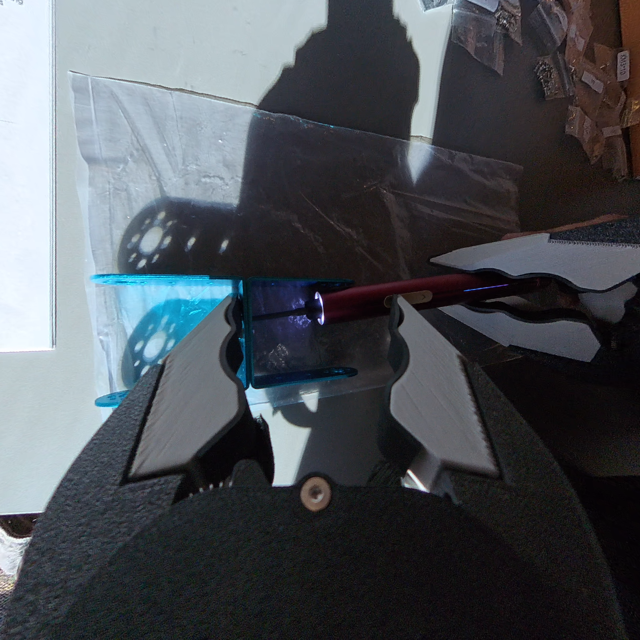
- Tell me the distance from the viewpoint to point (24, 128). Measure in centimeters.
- 12.1 centimeters
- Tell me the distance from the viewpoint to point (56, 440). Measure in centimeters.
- 12.4 centimeters
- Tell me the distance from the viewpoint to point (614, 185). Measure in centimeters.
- 30.2 centimeters
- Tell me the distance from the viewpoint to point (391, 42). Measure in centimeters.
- 19.4 centimeters
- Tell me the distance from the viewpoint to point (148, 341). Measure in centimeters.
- 13.6 centimeters
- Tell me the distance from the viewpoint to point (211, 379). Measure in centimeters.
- 8.1 centimeters
